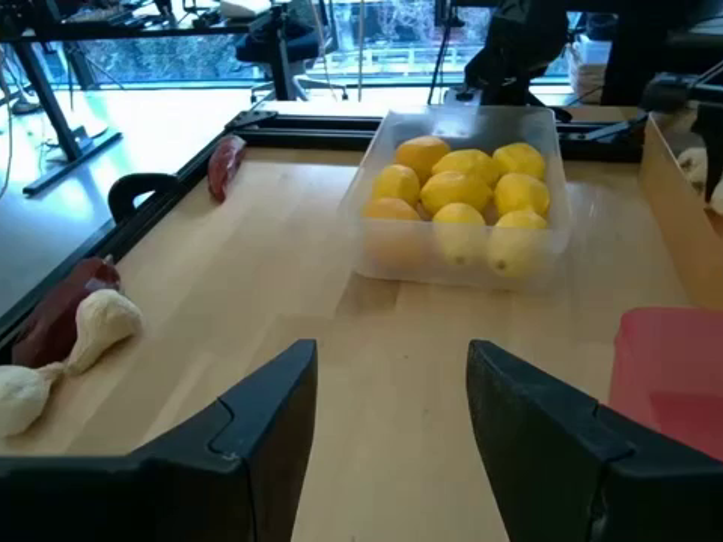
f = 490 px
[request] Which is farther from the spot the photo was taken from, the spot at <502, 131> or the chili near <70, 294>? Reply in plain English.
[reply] Seen from the camera, of the spot at <502, 131> and the chili near <70, 294> the further one is the spot at <502, 131>.
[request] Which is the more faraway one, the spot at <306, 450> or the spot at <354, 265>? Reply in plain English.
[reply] Between the spot at <306, 450> and the spot at <354, 265>, the greater distance from the camera belongs to the spot at <354, 265>.
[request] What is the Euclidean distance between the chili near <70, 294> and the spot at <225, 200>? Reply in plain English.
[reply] Going straight from the chili near <70, 294> to the spot at <225, 200> covers 213 mm.
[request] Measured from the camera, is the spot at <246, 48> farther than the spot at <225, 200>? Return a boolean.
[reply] true
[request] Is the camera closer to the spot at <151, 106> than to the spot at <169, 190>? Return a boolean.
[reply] false
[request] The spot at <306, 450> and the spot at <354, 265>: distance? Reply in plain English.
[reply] The Euclidean distance from the spot at <306, 450> to the spot at <354, 265> measures 363 mm.
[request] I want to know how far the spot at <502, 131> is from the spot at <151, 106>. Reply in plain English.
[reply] A string stretched from the spot at <502, 131> to the spot at <151, 106> would measure 3522 mm.
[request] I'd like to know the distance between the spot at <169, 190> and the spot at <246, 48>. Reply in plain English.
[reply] The real-world distance between the spot at <169, 190> and the spot at <246, 48> is approximately 2179 mm.
